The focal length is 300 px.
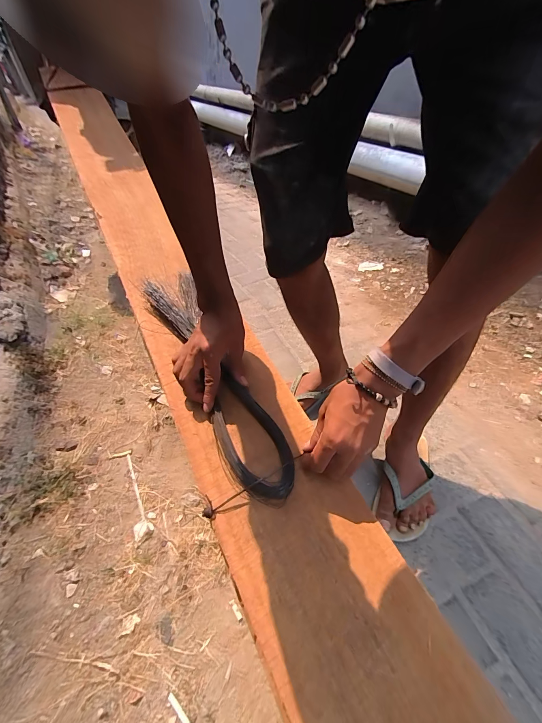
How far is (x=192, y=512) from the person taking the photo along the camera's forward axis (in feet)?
2.113

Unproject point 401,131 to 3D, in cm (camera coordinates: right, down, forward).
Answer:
(65.3, -114.3, 154.8)

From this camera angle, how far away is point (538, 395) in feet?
2.700

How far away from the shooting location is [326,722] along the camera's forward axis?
259 mm

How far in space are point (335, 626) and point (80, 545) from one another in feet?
1.768

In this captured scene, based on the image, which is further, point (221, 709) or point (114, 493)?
point (114, 493)

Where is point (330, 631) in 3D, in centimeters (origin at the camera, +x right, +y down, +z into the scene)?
(6.0, 27.2, 29.6)

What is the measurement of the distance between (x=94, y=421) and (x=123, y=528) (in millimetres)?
326

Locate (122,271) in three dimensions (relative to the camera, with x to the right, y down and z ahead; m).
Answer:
(-0.304, -0.184, 0.632)

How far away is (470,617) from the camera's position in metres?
0.505

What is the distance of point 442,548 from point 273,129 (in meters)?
0.776

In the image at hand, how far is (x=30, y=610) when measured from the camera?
50.7cm

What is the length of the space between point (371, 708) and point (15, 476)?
2.564 ft

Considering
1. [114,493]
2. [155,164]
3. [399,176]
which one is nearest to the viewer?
[155,164]

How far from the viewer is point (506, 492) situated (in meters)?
0.656

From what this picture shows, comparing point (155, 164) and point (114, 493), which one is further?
point (114, 493)

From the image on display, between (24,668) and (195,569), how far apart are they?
271 mm

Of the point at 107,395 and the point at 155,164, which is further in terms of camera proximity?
the point at 107,395

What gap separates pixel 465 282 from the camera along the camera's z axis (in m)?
0.297

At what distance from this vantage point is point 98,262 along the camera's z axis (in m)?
1.621

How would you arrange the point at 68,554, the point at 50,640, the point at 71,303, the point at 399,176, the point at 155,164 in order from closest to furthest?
1. the point at 155,164
2. the point at 50,640
3. the point at 68,554
4. the point at 71,303
5. the point at 399,176

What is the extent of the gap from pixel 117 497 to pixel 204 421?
0.402 metres

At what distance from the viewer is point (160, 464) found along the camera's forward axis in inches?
28.63
